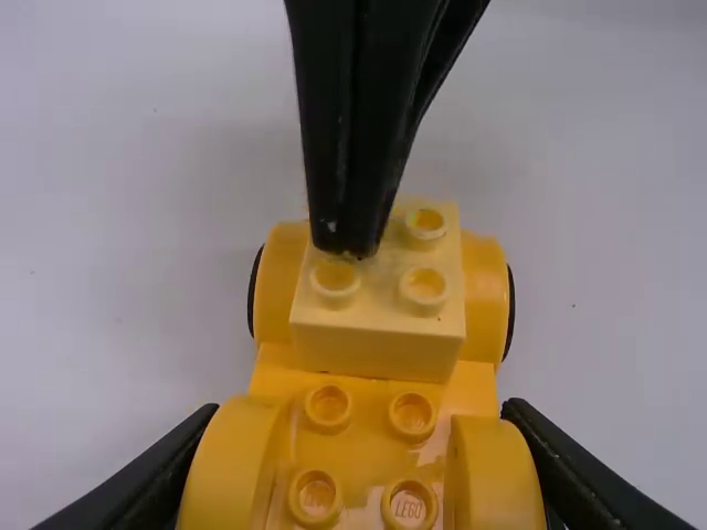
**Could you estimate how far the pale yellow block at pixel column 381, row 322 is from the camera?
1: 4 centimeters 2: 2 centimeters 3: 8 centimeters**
3

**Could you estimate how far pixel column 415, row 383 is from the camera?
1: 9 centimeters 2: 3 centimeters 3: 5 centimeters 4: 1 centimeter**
1

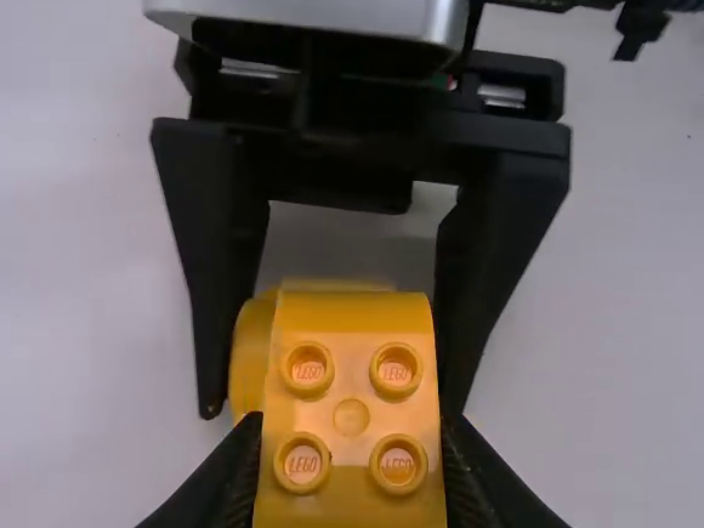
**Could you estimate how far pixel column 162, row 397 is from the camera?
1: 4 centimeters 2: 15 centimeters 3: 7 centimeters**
2

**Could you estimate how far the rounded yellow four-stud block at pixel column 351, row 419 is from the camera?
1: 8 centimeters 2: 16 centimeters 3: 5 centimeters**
1

